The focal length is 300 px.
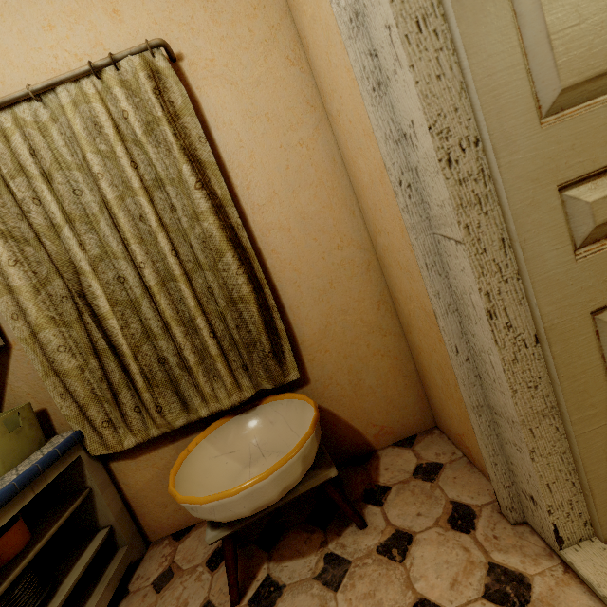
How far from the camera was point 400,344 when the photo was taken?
1.73m

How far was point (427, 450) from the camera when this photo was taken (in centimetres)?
165

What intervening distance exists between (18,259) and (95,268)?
1.30 feet

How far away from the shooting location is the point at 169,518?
69.6 inches

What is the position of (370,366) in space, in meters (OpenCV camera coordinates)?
(0.38, 0.36, 1.74)

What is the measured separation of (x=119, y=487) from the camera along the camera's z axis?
1.73 meters

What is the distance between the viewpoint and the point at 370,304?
66.7 inches

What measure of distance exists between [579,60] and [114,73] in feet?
5.65

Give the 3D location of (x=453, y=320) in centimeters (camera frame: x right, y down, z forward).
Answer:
(50, 6, 102)

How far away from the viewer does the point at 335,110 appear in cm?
142

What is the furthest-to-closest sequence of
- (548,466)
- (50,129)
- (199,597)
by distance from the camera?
(50,129), (199,597), (548,466)

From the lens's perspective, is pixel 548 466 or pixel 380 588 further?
pixel 380 588

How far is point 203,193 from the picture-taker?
55.8 inches

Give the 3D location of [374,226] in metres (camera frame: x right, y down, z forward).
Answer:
(0.35, -0.39, 1.52)

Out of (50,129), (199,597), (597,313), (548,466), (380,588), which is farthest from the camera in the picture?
(50,129)

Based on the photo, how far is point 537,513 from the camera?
102 centimetres

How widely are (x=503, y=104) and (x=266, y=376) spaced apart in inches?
54.7

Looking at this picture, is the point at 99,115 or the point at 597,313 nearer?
the point at 597,313

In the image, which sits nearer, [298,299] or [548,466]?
[548,466]

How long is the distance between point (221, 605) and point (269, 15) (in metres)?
2.68

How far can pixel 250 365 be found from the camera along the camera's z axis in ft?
5.20

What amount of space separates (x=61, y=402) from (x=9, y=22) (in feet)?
6.01

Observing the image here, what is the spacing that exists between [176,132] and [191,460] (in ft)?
4.99
